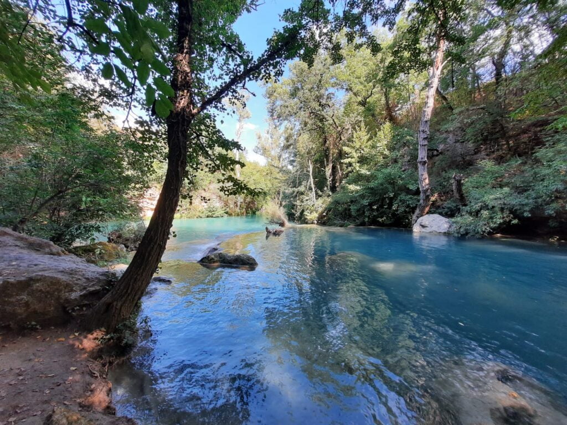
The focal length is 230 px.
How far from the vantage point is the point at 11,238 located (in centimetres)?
383

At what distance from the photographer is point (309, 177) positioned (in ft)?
85.4

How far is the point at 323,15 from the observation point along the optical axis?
13.9 ft

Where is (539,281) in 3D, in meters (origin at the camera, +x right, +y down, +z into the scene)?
(5.98, 1.62, 5.30)

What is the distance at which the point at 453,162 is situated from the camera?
48.6ft

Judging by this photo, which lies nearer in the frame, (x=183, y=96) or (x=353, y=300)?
(x=183, y=96)

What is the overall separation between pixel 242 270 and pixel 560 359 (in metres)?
6.50

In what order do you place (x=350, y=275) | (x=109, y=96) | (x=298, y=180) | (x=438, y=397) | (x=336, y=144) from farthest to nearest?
(x=298, y=180), (x=336, y=144), (x=350, y=275), (x=109, y=96), (x=438, y=397)

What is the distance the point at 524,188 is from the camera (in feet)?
31.5

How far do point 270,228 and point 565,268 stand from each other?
43.0ft

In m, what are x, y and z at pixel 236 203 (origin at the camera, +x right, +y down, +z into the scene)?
(-6.81, -1.31, 32.62)

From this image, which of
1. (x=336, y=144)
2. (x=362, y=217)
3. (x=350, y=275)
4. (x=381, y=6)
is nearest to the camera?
(x=381, y=6)

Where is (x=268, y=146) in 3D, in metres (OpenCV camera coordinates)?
(-2.50, -11.20, 38.69)

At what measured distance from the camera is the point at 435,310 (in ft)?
14.2

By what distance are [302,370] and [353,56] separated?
23.5m

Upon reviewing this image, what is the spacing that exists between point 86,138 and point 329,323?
20.6 ft

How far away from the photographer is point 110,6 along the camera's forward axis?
1213mm

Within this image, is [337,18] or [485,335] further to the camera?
[337,18]

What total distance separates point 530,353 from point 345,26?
20.2ft

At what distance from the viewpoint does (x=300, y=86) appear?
820 inches

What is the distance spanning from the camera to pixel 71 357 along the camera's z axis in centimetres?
231

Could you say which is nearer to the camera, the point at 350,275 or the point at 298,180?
the point at 350,275

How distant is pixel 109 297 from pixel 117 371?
0.85 metres
